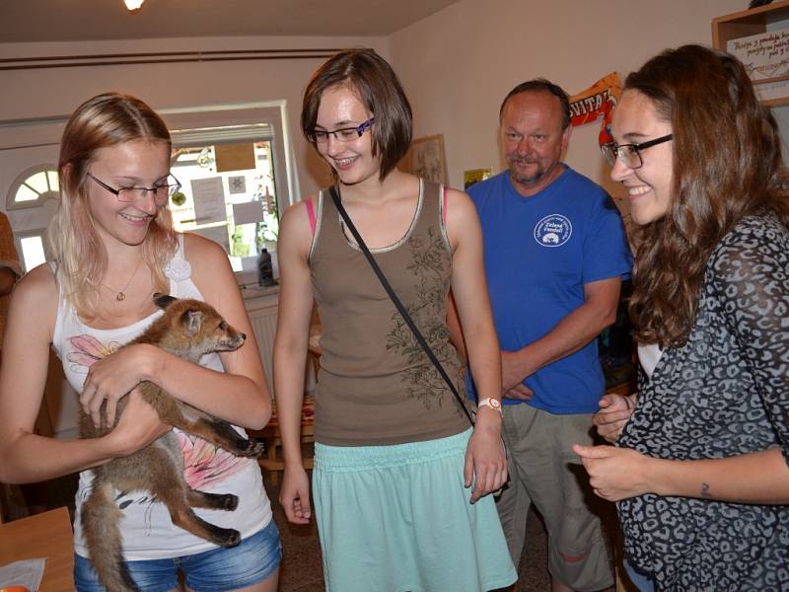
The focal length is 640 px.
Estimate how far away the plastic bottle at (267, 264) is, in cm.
592.6
